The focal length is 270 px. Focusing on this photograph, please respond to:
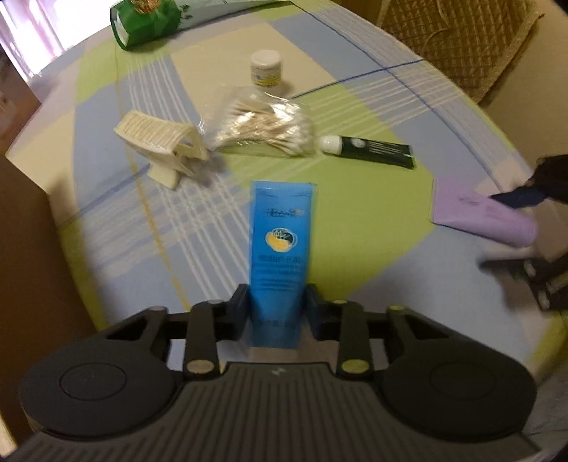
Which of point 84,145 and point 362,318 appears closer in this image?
point 362,318

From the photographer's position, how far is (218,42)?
0.285 metres

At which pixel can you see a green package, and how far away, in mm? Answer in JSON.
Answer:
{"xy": [149, 21], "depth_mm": 249}

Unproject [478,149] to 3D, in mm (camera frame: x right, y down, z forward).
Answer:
(222, -85, 224)

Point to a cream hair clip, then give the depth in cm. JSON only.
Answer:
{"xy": [159, 141], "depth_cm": 16.8}

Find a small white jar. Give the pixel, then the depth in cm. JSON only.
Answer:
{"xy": [268, 69], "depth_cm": 20.2}

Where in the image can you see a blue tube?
(280, 248)

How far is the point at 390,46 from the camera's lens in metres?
0.291

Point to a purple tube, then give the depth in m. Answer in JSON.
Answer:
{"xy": [486, 213], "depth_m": 0.174}

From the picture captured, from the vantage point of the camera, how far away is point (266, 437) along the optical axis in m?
0.039

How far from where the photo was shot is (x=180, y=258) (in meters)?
0.182

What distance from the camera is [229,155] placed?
0.215 m

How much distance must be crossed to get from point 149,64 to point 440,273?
0.400 meters

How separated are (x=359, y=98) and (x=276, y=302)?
218 mm

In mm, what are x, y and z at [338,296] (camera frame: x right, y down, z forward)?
(40, 47, 172)

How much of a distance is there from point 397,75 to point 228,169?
238 mm

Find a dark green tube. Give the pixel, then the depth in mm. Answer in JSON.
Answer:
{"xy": [373, 152], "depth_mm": 204}

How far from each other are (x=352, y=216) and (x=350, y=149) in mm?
56

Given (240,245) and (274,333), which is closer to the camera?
(274,333)

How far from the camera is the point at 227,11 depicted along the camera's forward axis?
30.4 cm

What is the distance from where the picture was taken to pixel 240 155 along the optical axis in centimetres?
21.5

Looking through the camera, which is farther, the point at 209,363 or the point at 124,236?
the point at 124,236

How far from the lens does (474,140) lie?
0.750 ft
